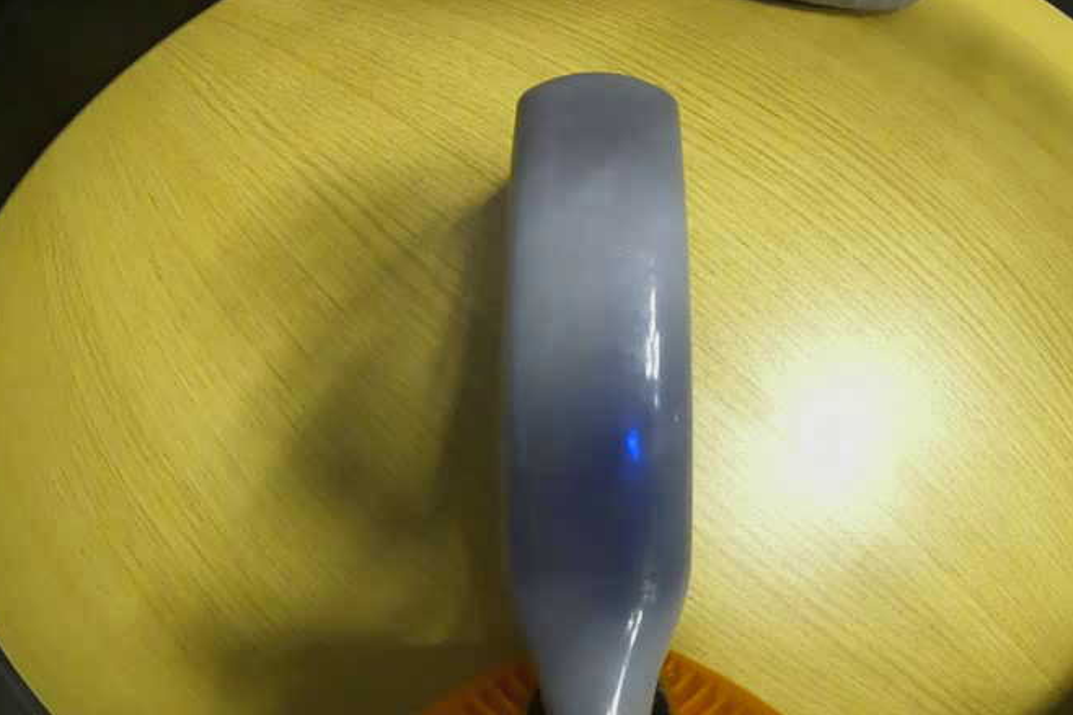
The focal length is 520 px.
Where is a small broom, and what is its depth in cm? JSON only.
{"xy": [600, 369], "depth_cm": 9.3}
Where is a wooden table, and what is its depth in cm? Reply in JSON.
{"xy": [214, 353], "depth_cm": 14.8}
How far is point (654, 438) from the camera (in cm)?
9.4
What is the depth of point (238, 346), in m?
0.148
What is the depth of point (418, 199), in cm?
15.1
